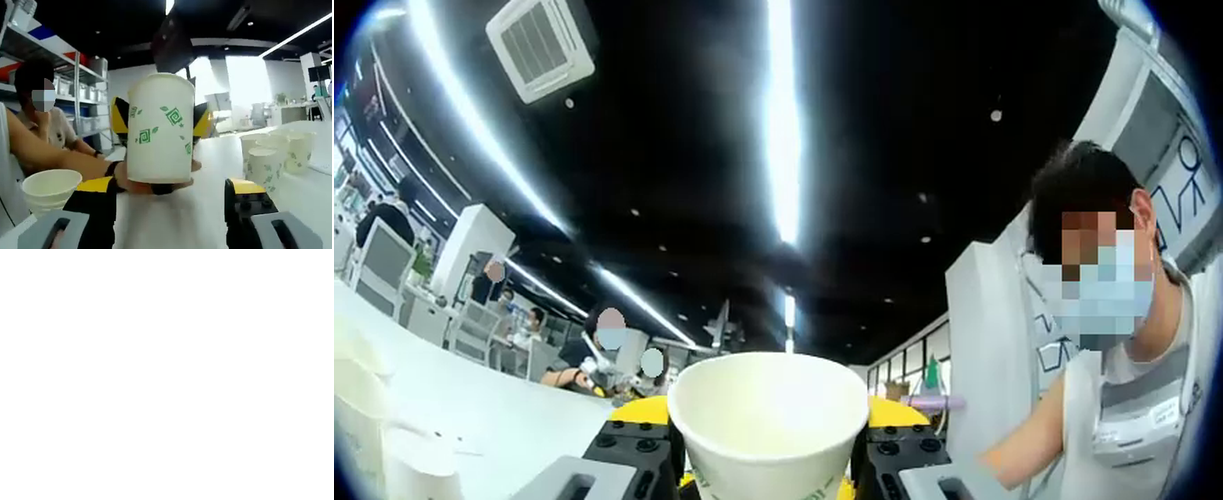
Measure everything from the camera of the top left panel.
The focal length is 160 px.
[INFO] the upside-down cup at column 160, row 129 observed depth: 0.129 m.
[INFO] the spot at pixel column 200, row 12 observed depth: 2.572 m.
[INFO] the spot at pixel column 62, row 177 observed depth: 0.138 m.
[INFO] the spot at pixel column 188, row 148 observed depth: 0.136 m.
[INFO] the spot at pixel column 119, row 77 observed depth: 4.806 m.
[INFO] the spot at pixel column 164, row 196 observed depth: 0.292 m.
